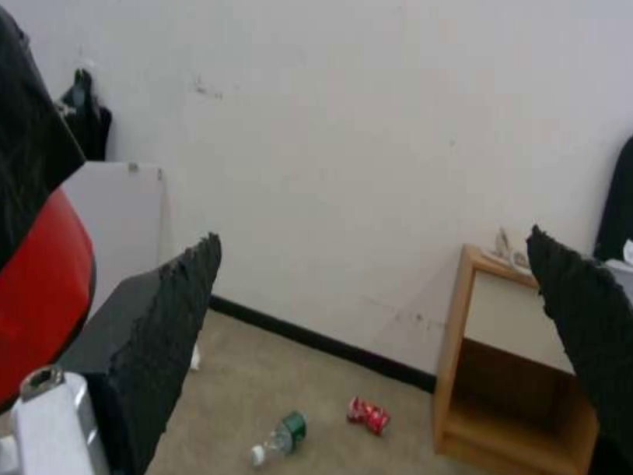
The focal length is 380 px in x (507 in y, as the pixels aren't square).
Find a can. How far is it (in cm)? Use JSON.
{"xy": [368, 415], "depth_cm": 113.7}
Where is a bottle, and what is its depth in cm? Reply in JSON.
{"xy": [280, 438], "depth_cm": 94.3}
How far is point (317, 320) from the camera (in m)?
1.505
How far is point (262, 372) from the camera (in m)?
1.273
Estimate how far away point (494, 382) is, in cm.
131.4
